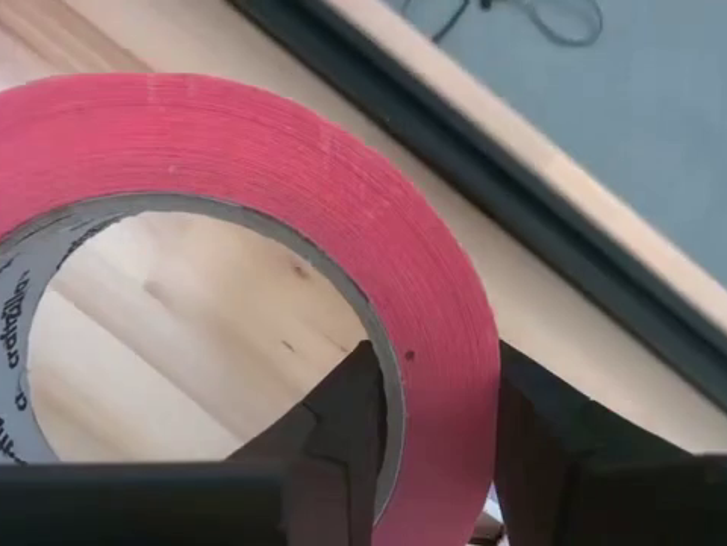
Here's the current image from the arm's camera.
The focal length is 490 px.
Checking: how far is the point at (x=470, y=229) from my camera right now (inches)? 8.4 in
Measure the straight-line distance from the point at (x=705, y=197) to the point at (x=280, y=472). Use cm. 130.0 cm
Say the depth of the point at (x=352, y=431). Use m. 0.065 m
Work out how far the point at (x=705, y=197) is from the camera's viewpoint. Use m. 1.061 m
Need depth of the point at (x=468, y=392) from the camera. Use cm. 9.4 cm
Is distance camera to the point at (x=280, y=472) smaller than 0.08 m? yes
